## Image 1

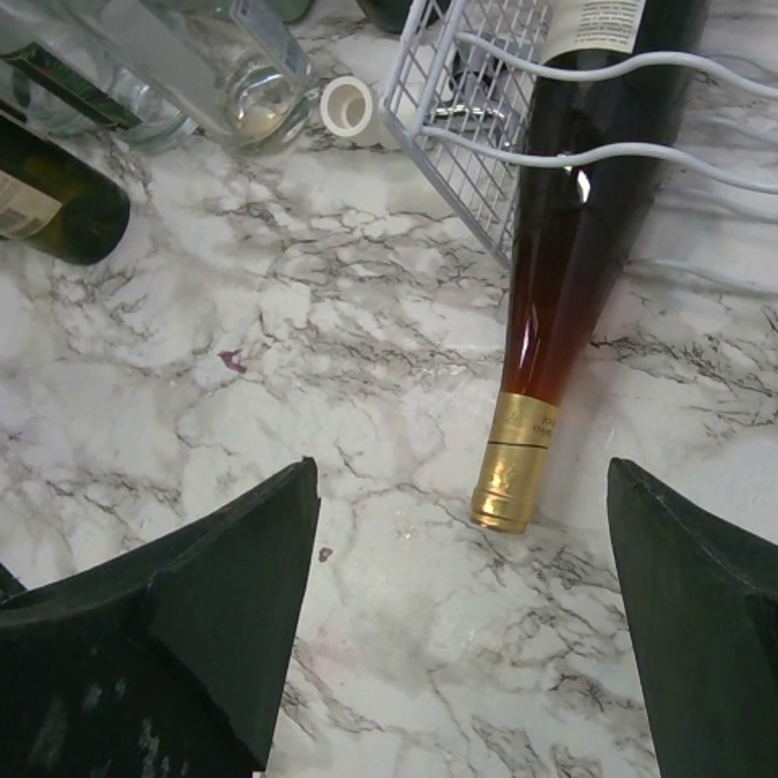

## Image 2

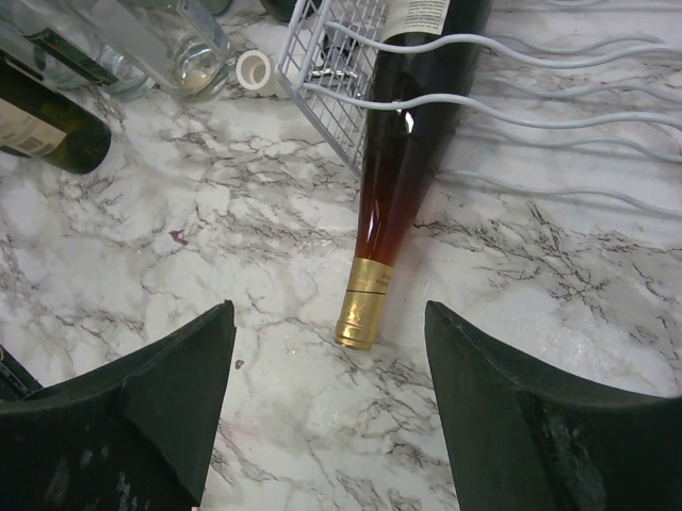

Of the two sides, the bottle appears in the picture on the left.
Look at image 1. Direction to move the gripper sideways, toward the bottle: left.
